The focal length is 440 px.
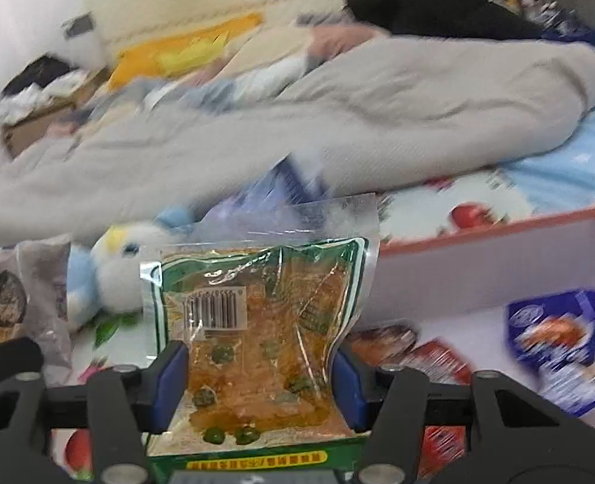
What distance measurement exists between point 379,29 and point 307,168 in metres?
0.800

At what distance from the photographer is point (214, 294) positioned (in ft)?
0.495

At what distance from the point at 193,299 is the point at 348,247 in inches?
2.31

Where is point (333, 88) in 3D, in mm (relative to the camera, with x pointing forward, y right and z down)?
(860, 77, -313)

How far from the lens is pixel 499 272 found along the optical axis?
17.23 inches

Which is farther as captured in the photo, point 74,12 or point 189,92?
point 74,12

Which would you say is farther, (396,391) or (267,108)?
(267,108)

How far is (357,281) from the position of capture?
0.154 meters

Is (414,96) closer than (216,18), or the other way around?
(414,96)

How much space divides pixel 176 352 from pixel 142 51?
183.8cm

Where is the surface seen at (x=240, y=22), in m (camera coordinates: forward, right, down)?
(1.644, -0.221, -0.907)

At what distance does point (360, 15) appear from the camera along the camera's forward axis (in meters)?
1.186

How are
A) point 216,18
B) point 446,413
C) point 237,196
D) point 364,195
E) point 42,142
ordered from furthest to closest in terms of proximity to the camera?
point 216,18
point 42,142
point 364,195
point 237,196
point 446,413

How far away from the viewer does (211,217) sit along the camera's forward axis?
1.878ft

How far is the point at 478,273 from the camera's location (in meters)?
0.437

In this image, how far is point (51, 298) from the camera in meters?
0.181

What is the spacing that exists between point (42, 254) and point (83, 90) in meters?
1.797

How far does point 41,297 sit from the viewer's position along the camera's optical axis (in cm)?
17.6

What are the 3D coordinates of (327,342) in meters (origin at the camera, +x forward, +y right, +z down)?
(0.144, 0.010, 0.033)

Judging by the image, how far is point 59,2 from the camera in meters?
1.685

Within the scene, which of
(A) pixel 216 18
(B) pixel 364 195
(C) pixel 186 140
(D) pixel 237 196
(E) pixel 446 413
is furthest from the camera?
(A) pixel 216 18

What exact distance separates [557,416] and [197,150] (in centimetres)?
77.7

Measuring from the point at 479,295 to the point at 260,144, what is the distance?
451 mm
